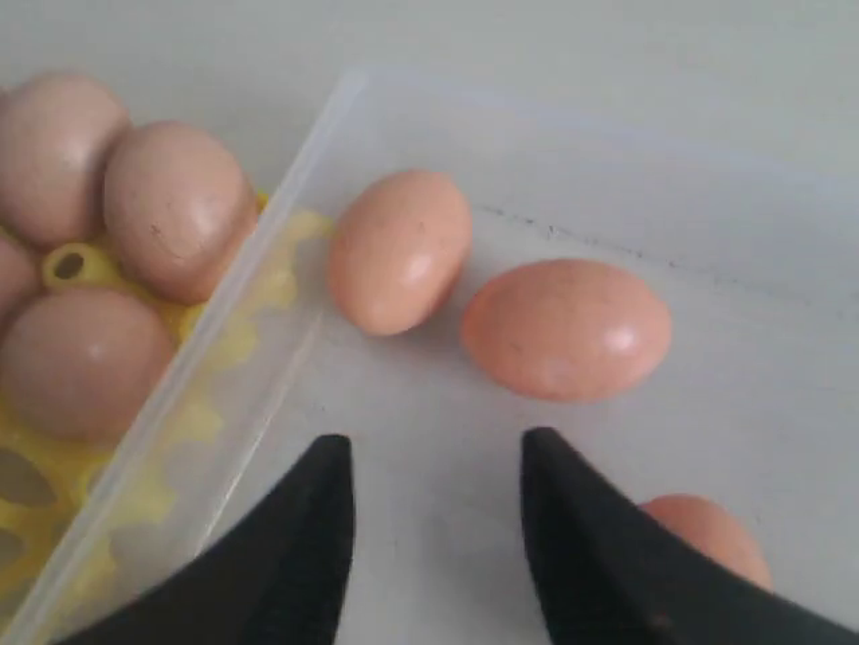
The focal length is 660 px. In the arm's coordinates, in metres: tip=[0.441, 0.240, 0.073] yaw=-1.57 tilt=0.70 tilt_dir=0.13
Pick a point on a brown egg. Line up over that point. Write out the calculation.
Brown egg: at (63, 121)
Spot straight below the gripper: (456, 499)
Offset right in the picture ≈ -0.107 m
Offset up in the picture ≈ 0.100 m
Picture right, in the arm's axes = (cos(yaw), sin(yaw)) = (cos(-1.57), sin(-1.57)) = (0.001, -1.000)
Picture up, in the arm's axes = (-sin(yaw), cos(yaw)) = (1.000, 0.001)
Move = offset right × picture right + offset up × picture up = -0.107 × (0.001, -1.000) + 0.100 × (1.000, 0.001) = (0.100, 0.107) m
Target = tip + move = (0.441, 0.240) + (0.100, 0.107) = (0.541, 0.347) m
Distance to move = √(0.100² + 0.107²) = 0.146 m
Already lined up (within 0.02 m)? 0.146 ≥ 0.02, so no
